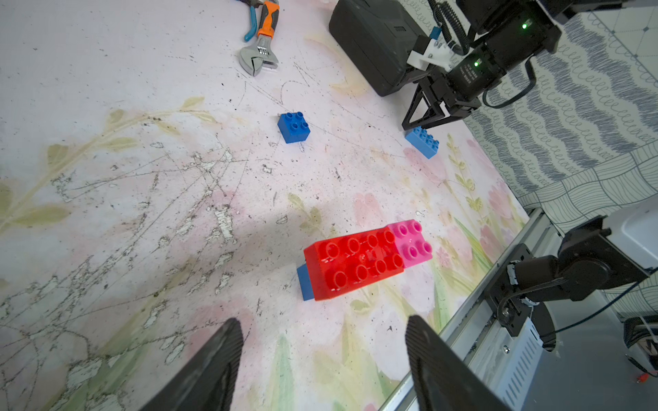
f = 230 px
What is the distance between the red brick @ (352, 263) and the loose blue square lego brick @ (293, 127), measured point to point? I need it in inches. Tell me briefly. I get 8.2 inches.
From the camera's point of view, is the red brick @ (352, 263) or the pink brick @ (410, 241) farther away? Tell me briefly. The farther one is the pink brick.
Give me the depth of the loose blue square lego brick @ (293, 127). I need it in inches. Tell me briefly. I'd estimate 11.9 inches.
How far is the surface at (363, 320) from where the picture was taken? I need it in inches. Tell me briefly. Around 10.2 inches.
depth from camera for the surface at (572, 30)
I need it in inches. Tell me briefly. Maybe 18.9 inches.
Give me the direct distance from the pink brick @ (410, 241) to the surface at (572, 30). I need it in inches. Tell me briefly. That's roughly 25.8 inches.
